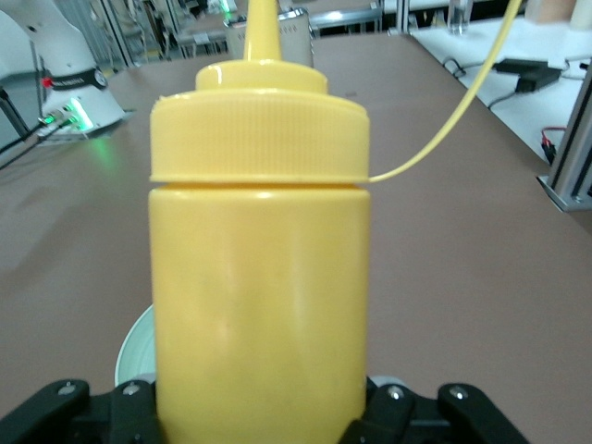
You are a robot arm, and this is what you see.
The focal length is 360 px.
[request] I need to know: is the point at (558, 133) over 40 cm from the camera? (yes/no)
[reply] Yes.
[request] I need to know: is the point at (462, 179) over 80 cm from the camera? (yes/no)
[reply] No.
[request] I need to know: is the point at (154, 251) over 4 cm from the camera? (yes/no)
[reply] Yes.
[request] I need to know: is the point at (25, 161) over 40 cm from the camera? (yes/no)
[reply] Yes.
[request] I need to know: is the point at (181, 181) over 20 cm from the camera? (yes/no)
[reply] No.
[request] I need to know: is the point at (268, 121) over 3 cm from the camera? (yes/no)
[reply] Yes.
